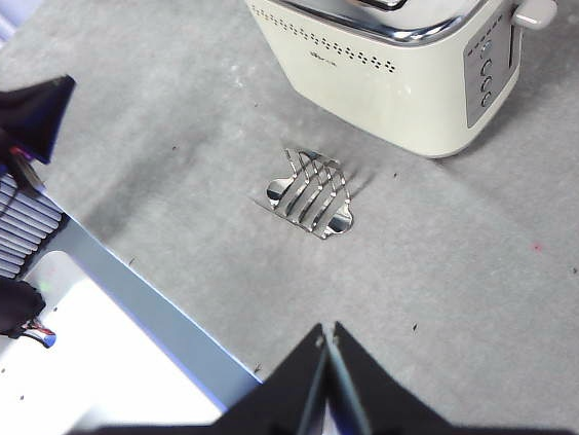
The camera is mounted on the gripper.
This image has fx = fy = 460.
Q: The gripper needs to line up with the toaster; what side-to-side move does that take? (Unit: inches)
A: 2.7 right
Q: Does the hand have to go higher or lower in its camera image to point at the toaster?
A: up
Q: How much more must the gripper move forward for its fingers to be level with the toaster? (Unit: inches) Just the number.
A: 10.8
